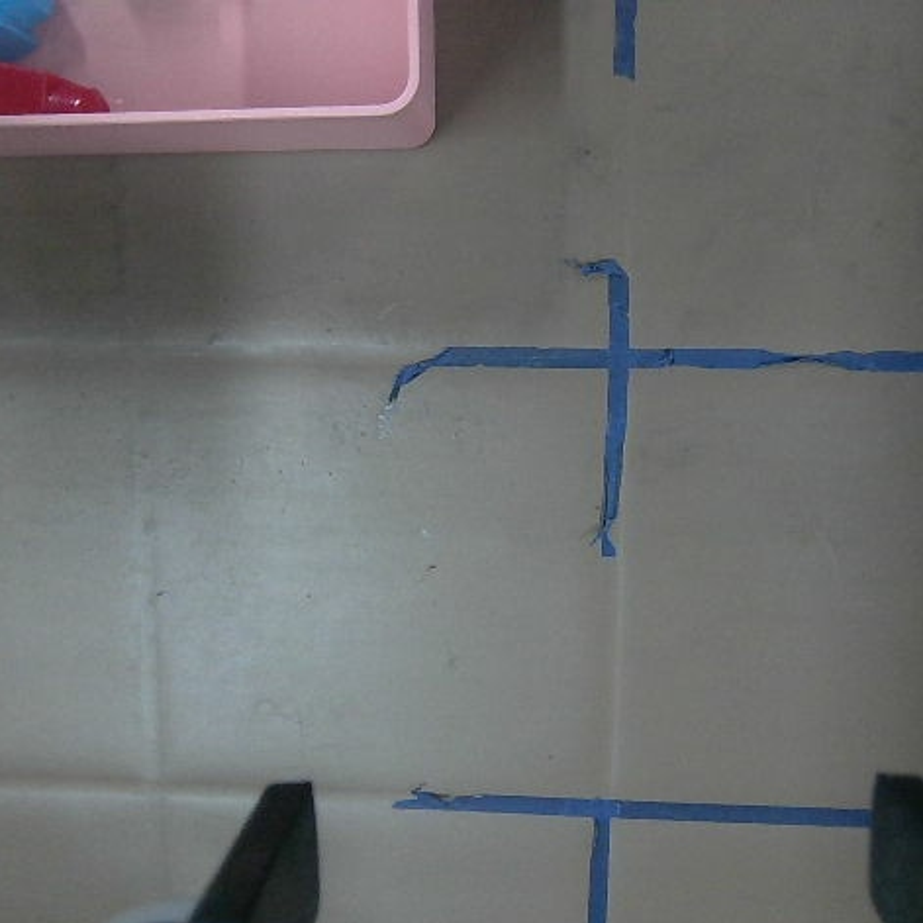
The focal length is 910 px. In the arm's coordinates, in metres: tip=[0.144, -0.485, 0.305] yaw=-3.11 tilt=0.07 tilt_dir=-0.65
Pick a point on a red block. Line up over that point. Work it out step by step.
Red block: at (0, 89)
Spot straight below the gripper: (580, 541)
Gap right in the image ≈ -0.267 m
Gap up in the image ≈ 0.223 m
Image right, in the arm's axes = (cos(yaw), sin(yaw)) = (cos(-3.11), sin(-3.11)) = (-1.000, -0.032)
Image up, in the arm's axes = (-sin(yaw), cos(yaw)) = (0.032, -1.000)
Move = gap right * image right + gap up * image up = -0.267 * (-1.000, -0.032) + 0.223 * (0.032, -1.000) = (0.274, -0.214) m
Goal = tip + move = (0.144, -0.485) + (0.274, -0.214) = (0.418, -0.699) m
Distance to move = sqrt(0.274^2 + (-0.214)^2) = 0.348 m
Lined up before moving (within 0.02 m)? 0.348 >= 0.02, so no
